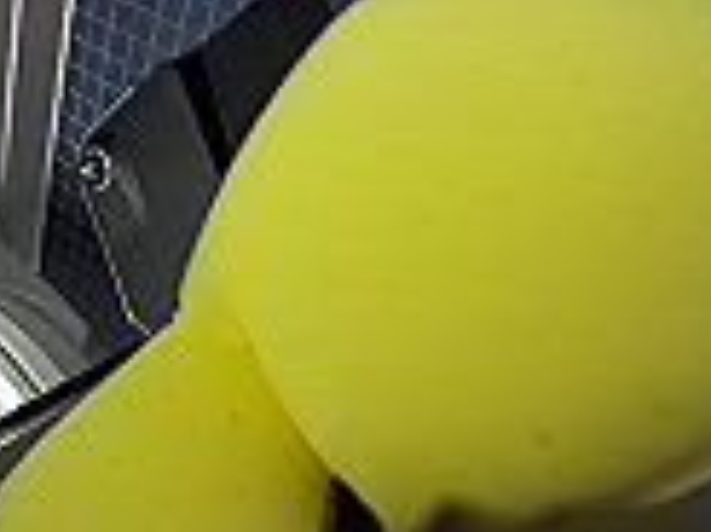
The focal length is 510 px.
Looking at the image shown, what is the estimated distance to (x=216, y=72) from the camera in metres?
0.590

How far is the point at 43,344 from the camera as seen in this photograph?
0.653m

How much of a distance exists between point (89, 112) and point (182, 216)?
0.539 meters

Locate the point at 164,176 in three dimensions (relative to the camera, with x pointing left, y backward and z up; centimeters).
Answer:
(23.4, -59.7, 11.0)

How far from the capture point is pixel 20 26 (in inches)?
34.73

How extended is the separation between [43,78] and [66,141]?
5.07 inches

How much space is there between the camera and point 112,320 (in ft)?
3.564

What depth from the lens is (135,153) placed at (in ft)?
2.004

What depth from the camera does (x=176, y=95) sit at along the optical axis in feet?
1.855

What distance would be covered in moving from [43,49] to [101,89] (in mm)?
151

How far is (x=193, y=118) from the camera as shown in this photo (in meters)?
0.563

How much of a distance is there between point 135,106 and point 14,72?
20.66 inches

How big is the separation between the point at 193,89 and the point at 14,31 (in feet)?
1.985

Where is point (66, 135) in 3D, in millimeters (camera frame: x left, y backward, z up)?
(604, -990, 273)

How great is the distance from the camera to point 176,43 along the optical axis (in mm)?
841

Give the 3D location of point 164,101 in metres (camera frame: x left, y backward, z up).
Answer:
(0.226, -0.575, 0.195)

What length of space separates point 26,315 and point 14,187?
426 mm

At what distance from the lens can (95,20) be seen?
887 millimetres
